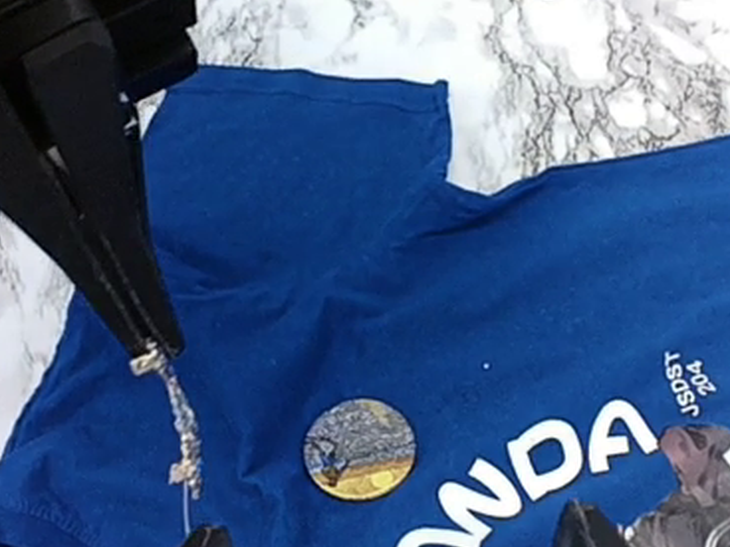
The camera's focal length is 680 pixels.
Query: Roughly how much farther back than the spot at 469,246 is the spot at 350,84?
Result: 2.6 in
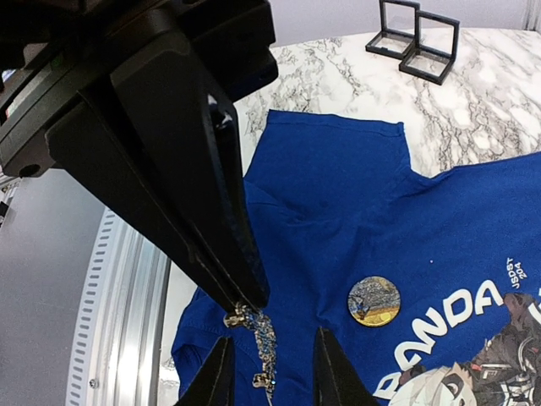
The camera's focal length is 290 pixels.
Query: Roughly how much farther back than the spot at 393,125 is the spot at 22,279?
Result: 2.0 in
